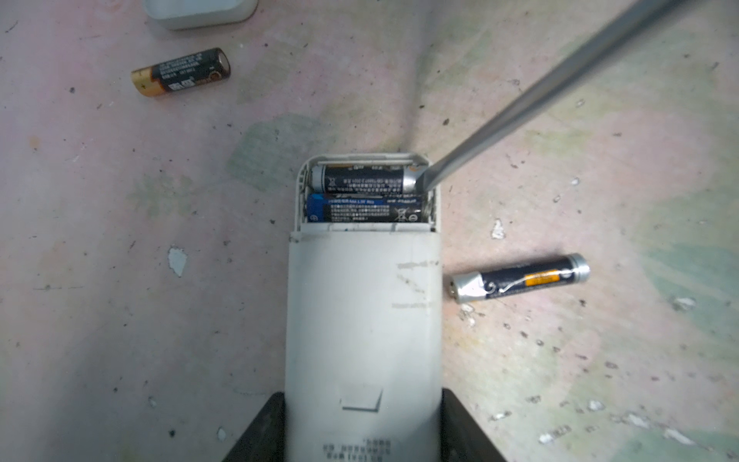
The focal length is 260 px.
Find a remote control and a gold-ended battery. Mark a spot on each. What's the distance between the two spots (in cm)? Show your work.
Remote control: at (362, 320), depth ≈ 8.4 cm
Gold-ended battery: at (180, 72), depth ≈ 11.5 cm
Gap in the image plane ≈ 12.5 cm
Depth gap = 11.5 - 8.4 = 3.1 cm
Straight-line distance = √(gap in the image plane² + depth gap²) = √(12.5² + 3.1²) = 12.9 cm
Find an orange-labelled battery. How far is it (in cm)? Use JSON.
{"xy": [520, 278], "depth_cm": 8.8}
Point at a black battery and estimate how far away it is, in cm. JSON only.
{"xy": [362, 178], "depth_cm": 9.4}
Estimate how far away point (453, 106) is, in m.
0.10
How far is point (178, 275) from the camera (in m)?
0.12
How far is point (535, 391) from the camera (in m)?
0.09
